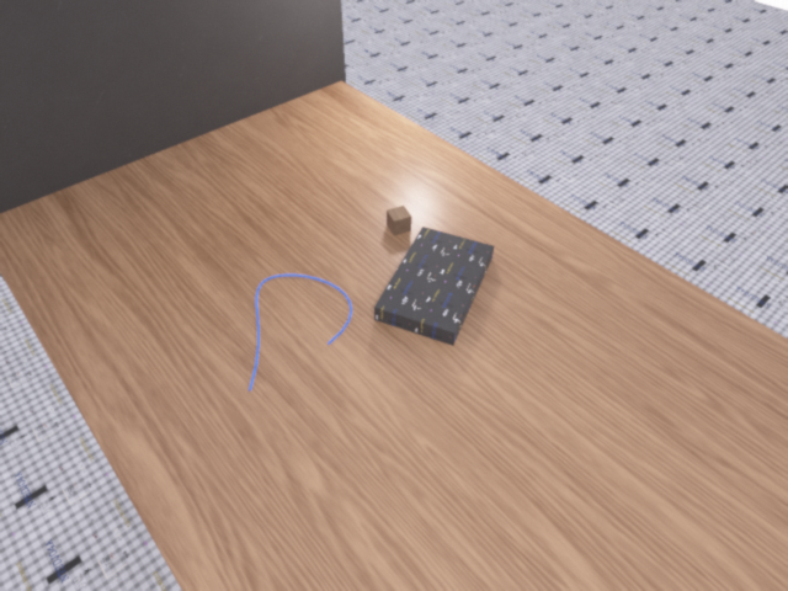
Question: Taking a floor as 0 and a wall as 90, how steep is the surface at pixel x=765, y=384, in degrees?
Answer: 0

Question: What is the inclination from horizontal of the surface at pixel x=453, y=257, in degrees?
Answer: 0

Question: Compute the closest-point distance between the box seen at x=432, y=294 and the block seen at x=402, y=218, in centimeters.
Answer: 2.7

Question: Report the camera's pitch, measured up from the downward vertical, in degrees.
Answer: 43

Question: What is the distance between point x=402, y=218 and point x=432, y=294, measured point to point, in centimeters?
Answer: 17.0

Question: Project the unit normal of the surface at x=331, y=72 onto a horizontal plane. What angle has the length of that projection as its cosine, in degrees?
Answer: 0

